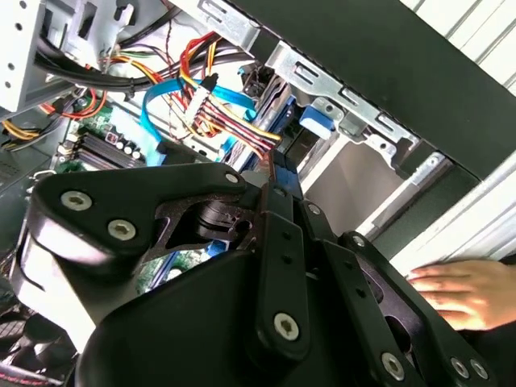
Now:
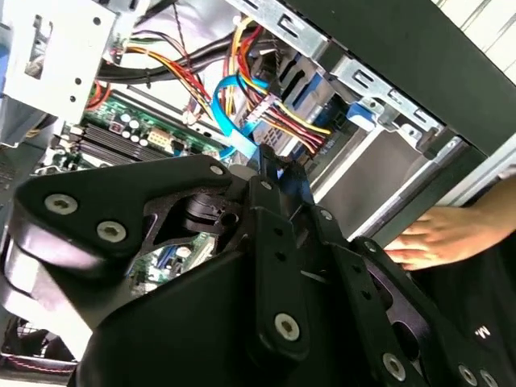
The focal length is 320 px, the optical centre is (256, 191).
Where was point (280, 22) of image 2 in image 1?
[201, 6]
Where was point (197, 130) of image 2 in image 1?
[193, 147]
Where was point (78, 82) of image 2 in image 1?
[11, 68]
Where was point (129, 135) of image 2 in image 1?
[122, 146]
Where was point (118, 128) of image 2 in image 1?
[113, 139]
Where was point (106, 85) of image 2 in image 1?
[101, 94]
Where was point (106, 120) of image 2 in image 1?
[103, 131]
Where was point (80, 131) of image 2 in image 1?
[75, 139]
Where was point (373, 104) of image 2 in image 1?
[330, 107]
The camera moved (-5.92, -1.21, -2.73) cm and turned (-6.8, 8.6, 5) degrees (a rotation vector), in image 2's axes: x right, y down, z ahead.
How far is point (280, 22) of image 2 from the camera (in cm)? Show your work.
In image 1: (201, 6)
Lens distortion: small
Without the rotation = (201, 6) rotated by (6.8, -8.6, -5) degrees = (123, -50)
Disparity in x = 123 - 280 = -157 px
Pixels from centre = 123 - 256 = -133 px
Depth = (focal length * move right - pixels from centre * move ahead) / disparity = (320 * (-5.92) - (-133) * (-2.73)) / (-157) = (-1894.4 - 363.09) / (-157) = -2257.49 / (-157) = 14.4 cm
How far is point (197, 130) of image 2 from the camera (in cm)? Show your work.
In image 1: (193, 147)
Lens distortion: small
Without the rotation = (193, 147) rotated by (6.8, -8.6, -5) degrees = (133, 113)
Disparity in x = 133 - 197 = -64 px
Pixels from centre = 133 - 256 = -123 px
Depth = (focal length * move right - pixels from centre * move ahead) / disparity = (320 * (-5.92) - (-123) * (-2.73)) / (-64) = (-1894.4 - 335.79) / (-64) = -2230.19 / (-64) = 34.8 cm
